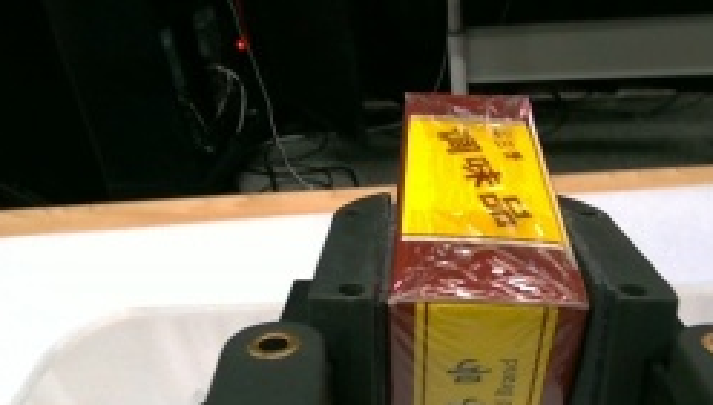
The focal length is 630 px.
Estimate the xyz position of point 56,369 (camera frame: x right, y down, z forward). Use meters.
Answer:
(-0.097, 0.054, 0.210)

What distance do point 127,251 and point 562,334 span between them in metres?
0.395

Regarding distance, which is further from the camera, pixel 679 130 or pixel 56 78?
pixel 679 130

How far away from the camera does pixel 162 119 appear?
157.5cm

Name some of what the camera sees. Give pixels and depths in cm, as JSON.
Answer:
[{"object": "bin", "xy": [133, 360], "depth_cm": 22.2}]

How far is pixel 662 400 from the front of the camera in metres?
0.069

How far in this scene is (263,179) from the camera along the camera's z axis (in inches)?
74.21

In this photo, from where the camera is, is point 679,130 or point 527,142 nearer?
point 527,142

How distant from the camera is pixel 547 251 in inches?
3.23

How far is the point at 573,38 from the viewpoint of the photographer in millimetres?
1586

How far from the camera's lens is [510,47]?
162.1 centimetres

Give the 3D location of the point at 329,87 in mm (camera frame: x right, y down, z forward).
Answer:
(-73, -328, 1814)

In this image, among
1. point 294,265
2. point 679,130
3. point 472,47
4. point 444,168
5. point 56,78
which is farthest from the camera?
point 679,130

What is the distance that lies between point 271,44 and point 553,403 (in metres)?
1.876

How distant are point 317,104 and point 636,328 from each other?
72.24 inches

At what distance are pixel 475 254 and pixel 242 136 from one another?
74.44 inches

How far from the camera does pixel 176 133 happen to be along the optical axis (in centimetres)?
160.0

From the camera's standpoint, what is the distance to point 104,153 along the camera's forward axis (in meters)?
1.559
